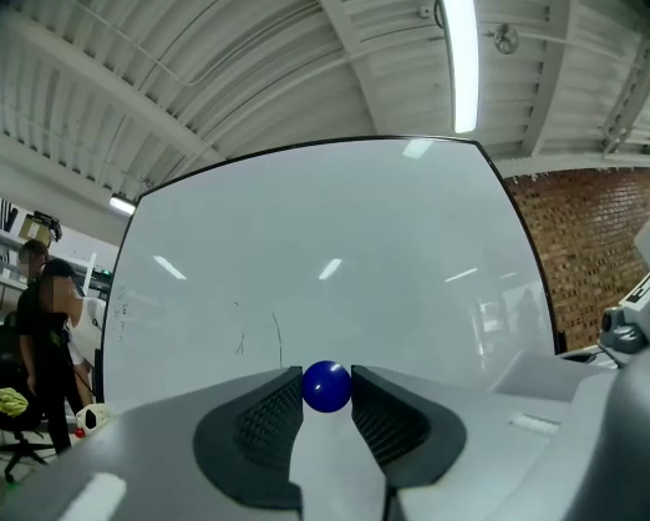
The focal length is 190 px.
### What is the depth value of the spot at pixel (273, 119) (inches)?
54.8 in.

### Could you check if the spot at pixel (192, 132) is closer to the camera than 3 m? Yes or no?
Yes.

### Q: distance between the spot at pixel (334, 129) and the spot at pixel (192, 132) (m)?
1.273 m.

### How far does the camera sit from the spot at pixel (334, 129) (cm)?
152.6 cm.

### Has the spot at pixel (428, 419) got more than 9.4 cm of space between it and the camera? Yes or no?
No.

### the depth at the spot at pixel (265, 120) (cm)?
139.3 cm.

